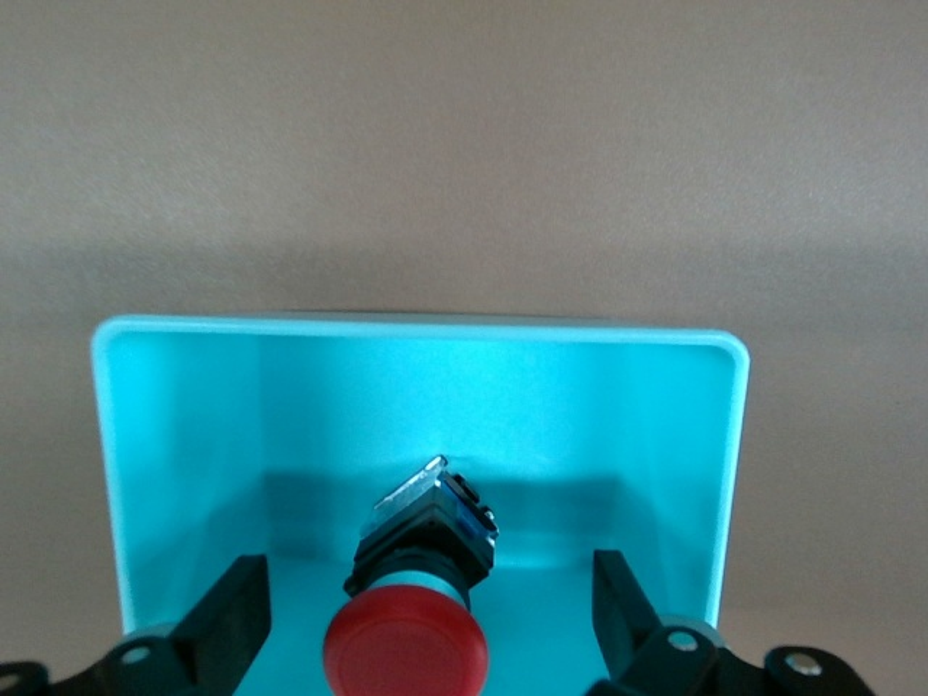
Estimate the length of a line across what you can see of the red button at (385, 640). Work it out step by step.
Physical size ≈ 3.6 cm
Opposite edges: (325, 640), (485, 640)
Size in the image = 485 - 325 = 160 px
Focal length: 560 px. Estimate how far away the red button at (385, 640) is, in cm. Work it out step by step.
Depth = focal length * physical size / size in the image = 560 * 3.6 / 160 = 12.6 cm
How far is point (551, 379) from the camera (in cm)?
19.2
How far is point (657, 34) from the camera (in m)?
0.173
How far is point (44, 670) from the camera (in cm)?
10.0
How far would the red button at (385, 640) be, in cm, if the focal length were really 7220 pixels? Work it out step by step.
Depth = focal length * physical size / size in the image = 7220 * 3.6 / 160 = 162.4 cm
